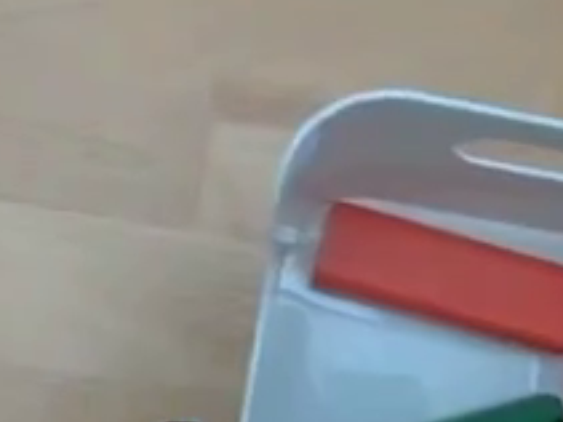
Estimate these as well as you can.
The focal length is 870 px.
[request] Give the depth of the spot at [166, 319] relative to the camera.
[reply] 25.2cm
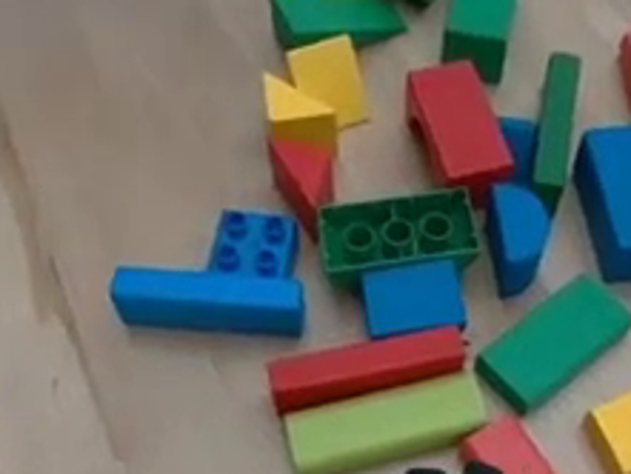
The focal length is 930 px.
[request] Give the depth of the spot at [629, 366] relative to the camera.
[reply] 36.6cm
